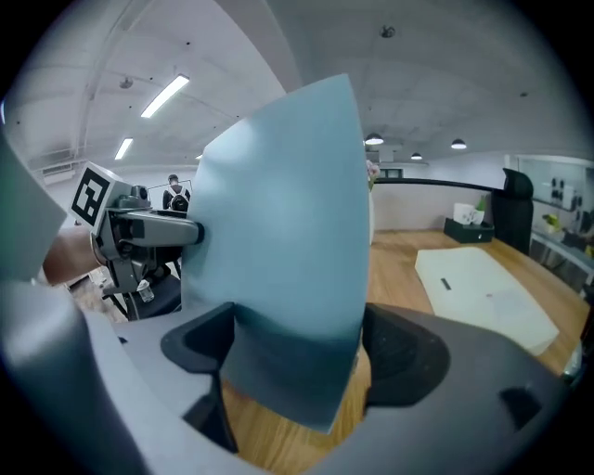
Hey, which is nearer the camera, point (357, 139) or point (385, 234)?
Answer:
point (357, 139)
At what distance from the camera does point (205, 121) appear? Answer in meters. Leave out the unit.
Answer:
3.094
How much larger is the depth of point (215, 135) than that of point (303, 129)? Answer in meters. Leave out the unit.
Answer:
3.899
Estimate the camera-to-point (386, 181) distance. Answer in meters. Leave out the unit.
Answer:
0.584
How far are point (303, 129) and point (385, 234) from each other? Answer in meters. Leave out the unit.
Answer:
0.681
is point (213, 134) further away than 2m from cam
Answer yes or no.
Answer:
yes
